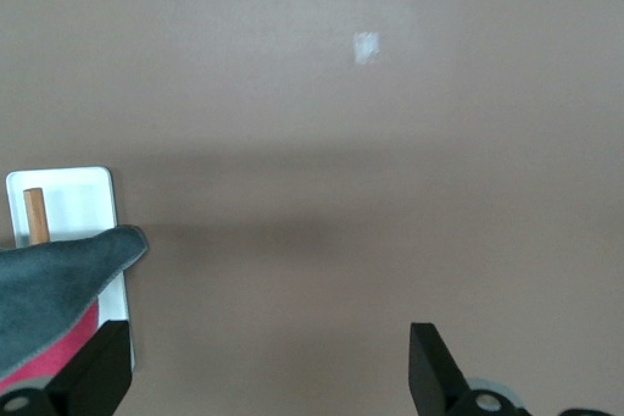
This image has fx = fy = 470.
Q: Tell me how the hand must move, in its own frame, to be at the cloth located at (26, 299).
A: Left by 8.7 inches, down by 3.2 inches and forward by 8.8 inches
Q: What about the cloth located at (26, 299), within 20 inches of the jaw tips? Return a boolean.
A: True
